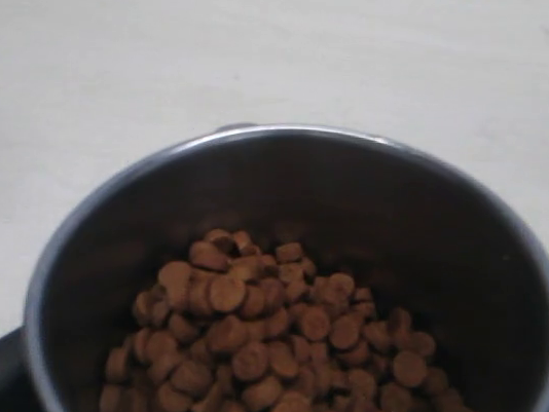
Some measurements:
How far are the spot at 282,107 and the spot at 244,103 from each other? Use centimetres.
about 2.6 centimeters

which one is more distant the spot at 332,2 or the spot at 93,82
the spot at 332,2

How far is the spot at 332,2 away from the spot at 202,28? Use centimetres.
about 10.7 centimeters

